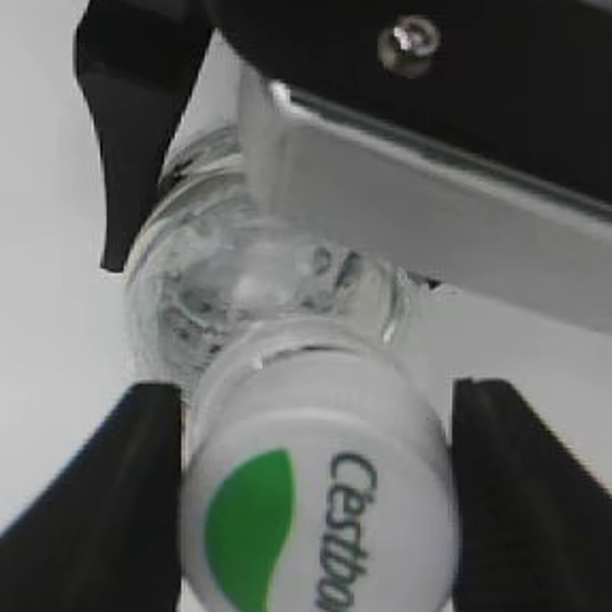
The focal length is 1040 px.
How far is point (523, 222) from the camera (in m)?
0.12
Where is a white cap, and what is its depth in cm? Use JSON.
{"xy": [318, 517], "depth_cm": 10.8}
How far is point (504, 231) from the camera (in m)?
0.12
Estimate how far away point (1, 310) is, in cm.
28.9
